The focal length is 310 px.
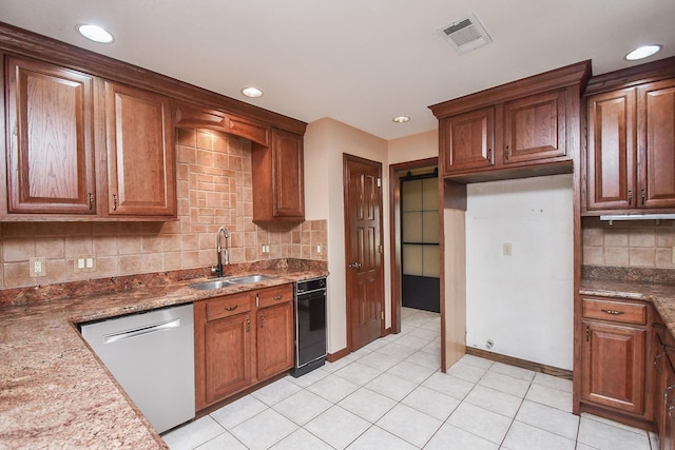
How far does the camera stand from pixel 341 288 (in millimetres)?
3334

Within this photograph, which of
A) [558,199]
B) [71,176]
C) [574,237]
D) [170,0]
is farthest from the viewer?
[558,199]

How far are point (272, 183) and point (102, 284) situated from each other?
1.60 meters

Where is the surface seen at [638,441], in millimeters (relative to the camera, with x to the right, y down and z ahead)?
(1899, 1363, 1982)

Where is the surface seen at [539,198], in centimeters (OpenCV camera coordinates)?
(190, -25, 295)

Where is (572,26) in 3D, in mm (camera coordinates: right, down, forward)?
(1334, -1127, 1787)

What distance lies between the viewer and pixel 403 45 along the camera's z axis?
1964 millimetres

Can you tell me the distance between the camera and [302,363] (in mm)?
2932

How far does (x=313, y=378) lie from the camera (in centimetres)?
288

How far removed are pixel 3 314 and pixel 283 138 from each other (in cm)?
242

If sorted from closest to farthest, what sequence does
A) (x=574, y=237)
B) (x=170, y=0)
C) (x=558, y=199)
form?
(x=170, y=0) → (x=574, y=237) → (x=558, y=199)

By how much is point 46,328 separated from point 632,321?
3.42 m

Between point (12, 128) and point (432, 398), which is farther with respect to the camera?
point (432, 398)

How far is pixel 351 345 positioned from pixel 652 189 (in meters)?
2.85

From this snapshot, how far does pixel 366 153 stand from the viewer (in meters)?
3.69

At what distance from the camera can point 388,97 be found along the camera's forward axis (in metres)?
2.73

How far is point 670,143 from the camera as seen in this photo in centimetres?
213

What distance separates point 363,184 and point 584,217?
2095 millimetres

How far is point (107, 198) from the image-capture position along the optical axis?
2.08 metres

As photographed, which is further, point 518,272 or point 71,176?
point 518,272

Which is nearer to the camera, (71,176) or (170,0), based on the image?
(170,0)

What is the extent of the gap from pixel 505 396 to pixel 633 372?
2.81ft

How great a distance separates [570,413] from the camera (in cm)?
229
